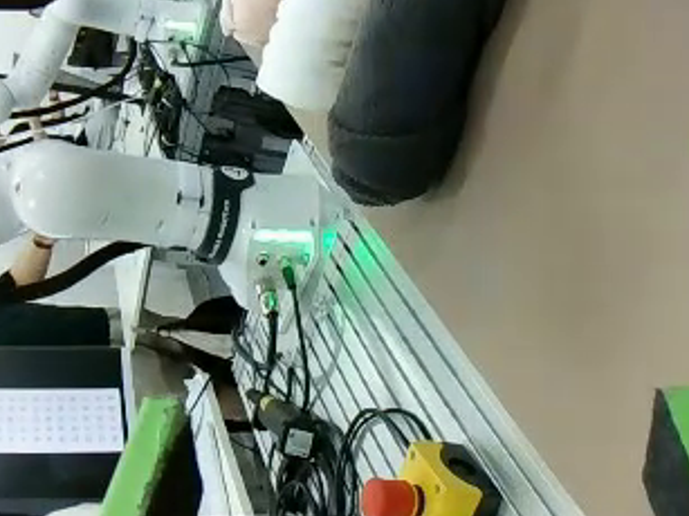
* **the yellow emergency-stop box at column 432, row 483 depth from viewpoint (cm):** 65.7
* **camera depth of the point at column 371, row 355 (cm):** 89.1
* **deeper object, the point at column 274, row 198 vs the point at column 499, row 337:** point at column 274, row 198
